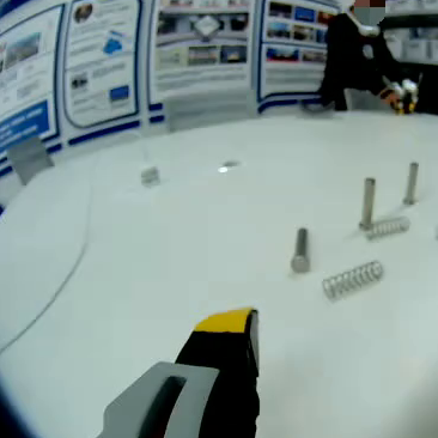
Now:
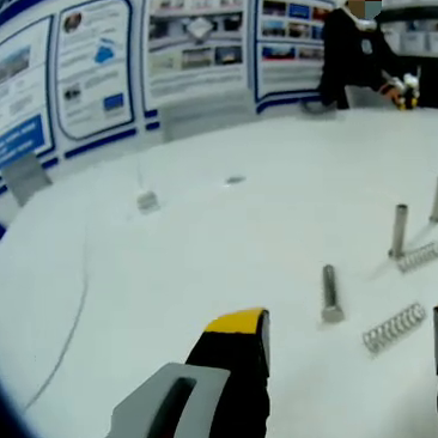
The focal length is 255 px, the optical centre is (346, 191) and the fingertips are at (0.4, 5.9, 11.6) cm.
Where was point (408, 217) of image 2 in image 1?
[376, 189]
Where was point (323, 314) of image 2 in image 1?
[292, 263]
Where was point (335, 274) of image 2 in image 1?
[307, 236]
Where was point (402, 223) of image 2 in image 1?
[371, 196]
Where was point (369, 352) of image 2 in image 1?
[327, 297]
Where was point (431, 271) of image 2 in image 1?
[397, 241]
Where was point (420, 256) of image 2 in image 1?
[388, 229]
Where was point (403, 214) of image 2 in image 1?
[372, 188]
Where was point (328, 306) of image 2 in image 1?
[297, 256]
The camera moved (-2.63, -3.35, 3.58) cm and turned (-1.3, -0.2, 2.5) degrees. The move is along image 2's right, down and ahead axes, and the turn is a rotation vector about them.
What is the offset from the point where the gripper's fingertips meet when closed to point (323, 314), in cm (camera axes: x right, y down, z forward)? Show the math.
Same point in image 1: (292, 263)
Lens distortion: too large to triangulate
Depth ≈ 16.9 cm
Right of the camera ≈ -1.6 cm
Down from the camera ≈ 8.9 cm
Offset = (right, down, depth) − fingertips = (-1.6, 8.9, 16.9) − (0.4, 5.9, 11.6) = (-2.0, 3.0, 5.3) cm
If I closed now, would that point be between the fingertips? no
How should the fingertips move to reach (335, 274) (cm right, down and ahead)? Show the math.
Same point in image 1: (307, 236)
Lens distortion: small
Corrected for the turn = (307, 236) rotated by (1.3, 0.2, -2.5) degrees = (310, 232)
Disparity in y = 232 − 274 = -42 px
Pixels from centre = 232 − 191 = 41 px
Depth = (focal length × move down − pixels from centre × move ahead) ÷ disparity = (255 × (-3.35) − 41 × 3.58) ÷ (-42) = (-854.25 − 146.78) ÷ (-42) = -1001.03 ÷ (-42) = 23.8 cm
Right of the camera ≈ -1.0 cm
Down from the camera ≈ 8.1 cm
Offset = (right, down, depth) − fingertips = (-1.0, 8.1, 23.8) − (0.4, 5.9, 11.6) = (-1.4, 2.2, 12.2) cm
If I closed now, would that point be between the fingertips? no
